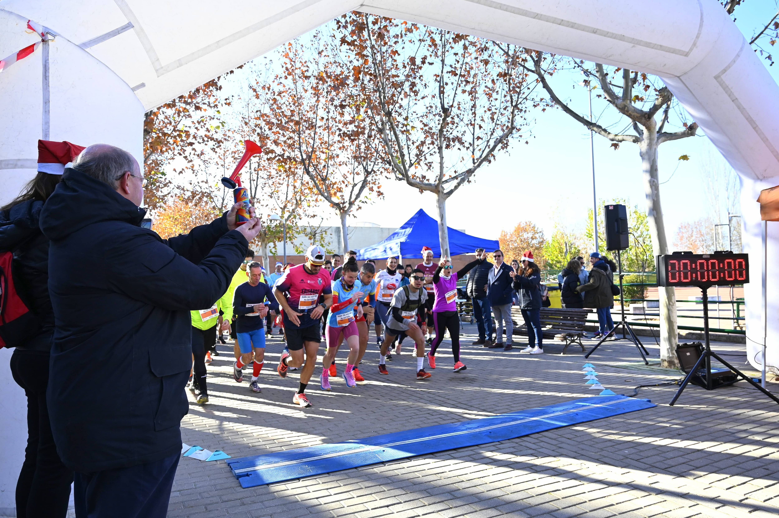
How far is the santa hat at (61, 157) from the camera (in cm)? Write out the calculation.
Edges: (37, 147), (84, 147)
Actual size ≈ 24.7 cm
Size in the image = 84 - 37 = 47 px
Focal length ≈ 550 px
Depth = focal length × actual size / size in the image = 550 × 24.7 / 47 = 289.0 cm
